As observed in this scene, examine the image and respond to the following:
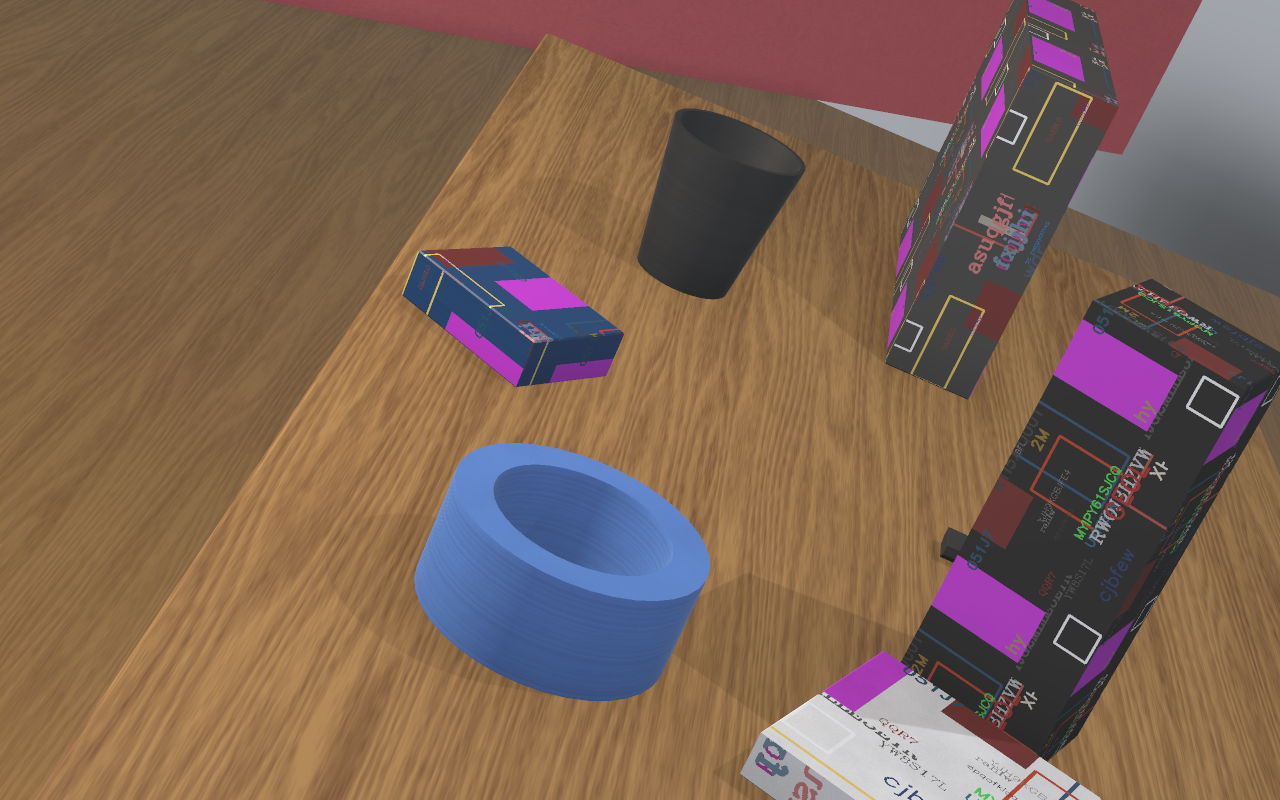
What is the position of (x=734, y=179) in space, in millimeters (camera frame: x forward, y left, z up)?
(1189, -53, 124)

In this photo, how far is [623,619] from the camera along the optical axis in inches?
31.25

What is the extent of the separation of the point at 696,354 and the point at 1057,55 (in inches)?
11.39

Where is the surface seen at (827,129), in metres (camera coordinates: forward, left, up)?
(5.310, -0.471, 0.680)

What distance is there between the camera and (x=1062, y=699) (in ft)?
2.822

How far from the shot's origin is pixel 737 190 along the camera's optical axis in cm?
119.2

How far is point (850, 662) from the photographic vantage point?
917 millimetres

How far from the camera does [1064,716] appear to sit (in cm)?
87.5

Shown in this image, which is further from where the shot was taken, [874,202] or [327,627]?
[874,202]

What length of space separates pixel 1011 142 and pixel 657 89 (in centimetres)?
44.0

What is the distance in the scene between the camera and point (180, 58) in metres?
3.976

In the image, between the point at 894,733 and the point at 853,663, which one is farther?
the point at 853,663

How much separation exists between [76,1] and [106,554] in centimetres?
188.6

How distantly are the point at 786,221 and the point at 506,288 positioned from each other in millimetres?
401

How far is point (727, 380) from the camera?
3.741 ft

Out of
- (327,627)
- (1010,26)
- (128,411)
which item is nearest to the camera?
(327,627)

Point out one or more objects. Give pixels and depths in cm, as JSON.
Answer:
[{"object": "box", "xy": [1093, 512], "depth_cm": 84.0}]

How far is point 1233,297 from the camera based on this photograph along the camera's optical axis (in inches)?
212.81
